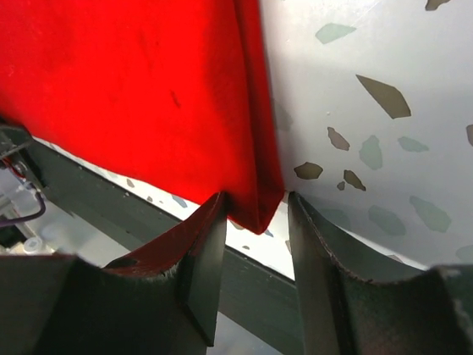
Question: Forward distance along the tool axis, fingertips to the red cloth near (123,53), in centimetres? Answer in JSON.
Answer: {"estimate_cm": 3.3}

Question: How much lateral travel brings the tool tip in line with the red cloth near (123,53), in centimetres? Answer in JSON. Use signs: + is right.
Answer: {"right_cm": -5.3}

